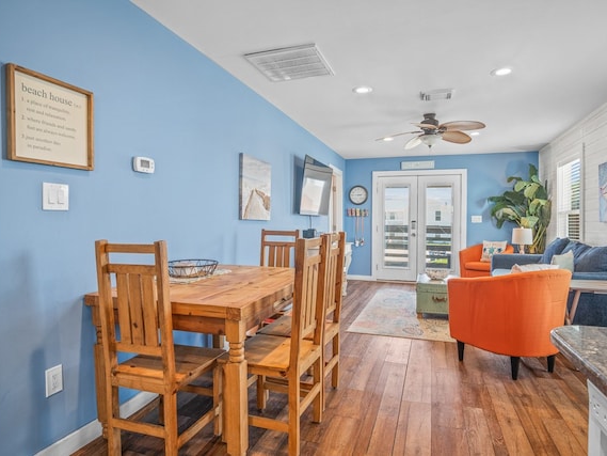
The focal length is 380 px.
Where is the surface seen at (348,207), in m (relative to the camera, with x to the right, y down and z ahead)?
(0.87, -0.39, 7.34)

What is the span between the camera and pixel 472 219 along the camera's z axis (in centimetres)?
665

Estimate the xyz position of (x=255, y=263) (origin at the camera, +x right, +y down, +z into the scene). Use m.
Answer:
(-0.46, 0.34, 3.67)

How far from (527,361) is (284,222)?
2696mm

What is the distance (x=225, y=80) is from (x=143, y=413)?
8.11 ft

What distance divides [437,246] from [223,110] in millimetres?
5050

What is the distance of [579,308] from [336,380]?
2225mm

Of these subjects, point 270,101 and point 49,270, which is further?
point 270,101

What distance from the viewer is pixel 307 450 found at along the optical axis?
186 centimetres

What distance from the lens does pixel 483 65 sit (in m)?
2.94

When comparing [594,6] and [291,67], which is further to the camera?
[291,67]

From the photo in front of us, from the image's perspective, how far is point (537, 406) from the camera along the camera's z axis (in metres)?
2.29

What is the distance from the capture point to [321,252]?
1.95m

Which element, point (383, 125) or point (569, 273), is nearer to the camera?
point (569, 273)

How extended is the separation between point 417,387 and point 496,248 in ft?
13.1

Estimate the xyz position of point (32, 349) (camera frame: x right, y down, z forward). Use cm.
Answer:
(-118, 53, 166)

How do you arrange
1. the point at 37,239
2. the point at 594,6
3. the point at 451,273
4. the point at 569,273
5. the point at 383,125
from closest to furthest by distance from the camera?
the point at 37,239
the point at 594,6
the point at 569,273
the point at 383,125
the point at 451,273

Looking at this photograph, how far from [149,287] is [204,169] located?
1.47m

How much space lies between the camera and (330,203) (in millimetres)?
6436

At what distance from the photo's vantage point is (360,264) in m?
7.37

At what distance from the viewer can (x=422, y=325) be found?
13.4 ft

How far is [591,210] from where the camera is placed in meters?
4.24

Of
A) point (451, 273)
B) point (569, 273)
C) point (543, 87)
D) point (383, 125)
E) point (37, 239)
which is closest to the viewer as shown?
point (37, 239)
